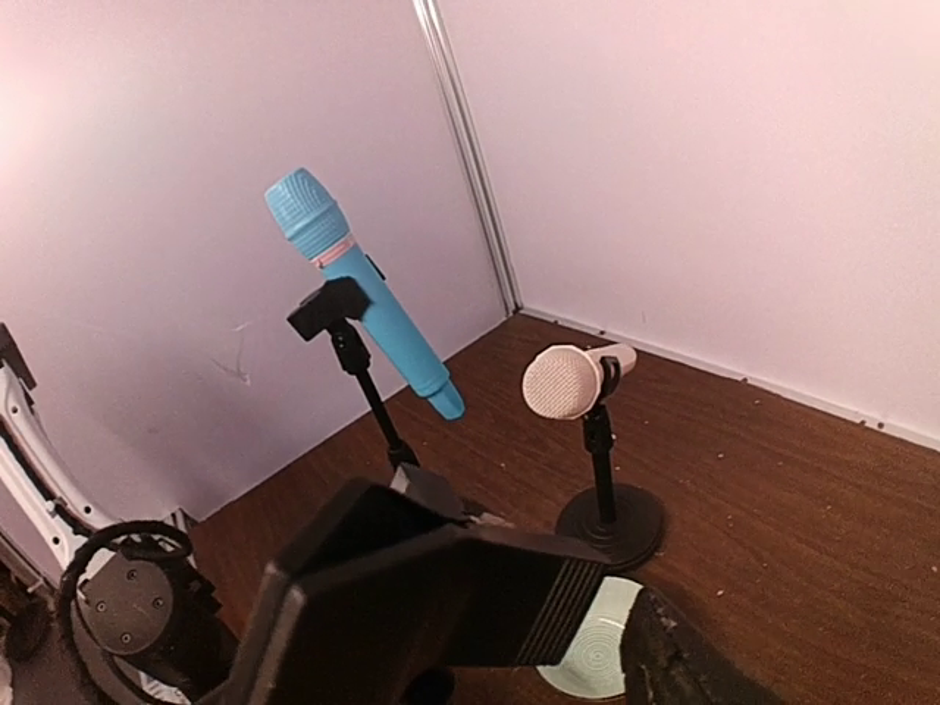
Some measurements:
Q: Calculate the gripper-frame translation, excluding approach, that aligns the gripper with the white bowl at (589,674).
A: right by 9.0cm, down by 29.6cm
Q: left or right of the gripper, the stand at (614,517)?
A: right
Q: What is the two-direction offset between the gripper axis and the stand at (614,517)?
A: right by 13.4cm, down by 25.4cm
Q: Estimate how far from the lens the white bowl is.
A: about 34.2cm
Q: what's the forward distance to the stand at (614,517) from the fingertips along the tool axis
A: about 29.8cm
